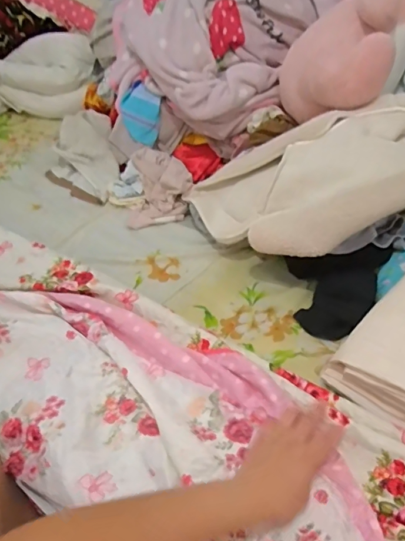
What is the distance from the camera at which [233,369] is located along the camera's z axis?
1.988 feet

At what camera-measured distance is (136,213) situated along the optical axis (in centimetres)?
89.8

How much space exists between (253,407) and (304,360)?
128mm

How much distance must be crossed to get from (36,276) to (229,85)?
554mm

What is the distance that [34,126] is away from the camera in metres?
1.21

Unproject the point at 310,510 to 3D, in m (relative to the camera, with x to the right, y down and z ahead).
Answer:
(0.128, 0.287, 0.490)

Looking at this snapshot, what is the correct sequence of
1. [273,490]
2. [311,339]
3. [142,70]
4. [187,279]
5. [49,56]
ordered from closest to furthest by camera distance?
[273,490] → [311,339] → [187,279] → [142,70] → [49,56]

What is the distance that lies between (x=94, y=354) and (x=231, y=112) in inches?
23.12

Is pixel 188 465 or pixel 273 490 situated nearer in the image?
pixel 273 490

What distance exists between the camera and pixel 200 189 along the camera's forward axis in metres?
0.90

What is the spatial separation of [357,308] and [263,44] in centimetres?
63.8

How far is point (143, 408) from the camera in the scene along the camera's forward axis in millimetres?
565

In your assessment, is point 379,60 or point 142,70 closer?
point 379,60

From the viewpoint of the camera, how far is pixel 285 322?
2.292 ft

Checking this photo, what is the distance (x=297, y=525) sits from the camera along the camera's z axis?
1.561 ft

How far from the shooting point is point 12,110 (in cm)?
125.6

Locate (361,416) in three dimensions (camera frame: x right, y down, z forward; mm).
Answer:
(210, 194, 553)

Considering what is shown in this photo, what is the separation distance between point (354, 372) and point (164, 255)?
1.341 feet

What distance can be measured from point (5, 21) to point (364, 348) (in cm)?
118.7

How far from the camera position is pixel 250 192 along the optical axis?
780mm

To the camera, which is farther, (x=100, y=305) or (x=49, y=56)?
(x=49, y=56)

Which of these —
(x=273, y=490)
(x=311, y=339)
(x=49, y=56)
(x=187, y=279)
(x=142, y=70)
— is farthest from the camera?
(x=49, y=56)

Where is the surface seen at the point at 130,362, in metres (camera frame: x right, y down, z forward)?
(-0.104, 0.134, 0.600)
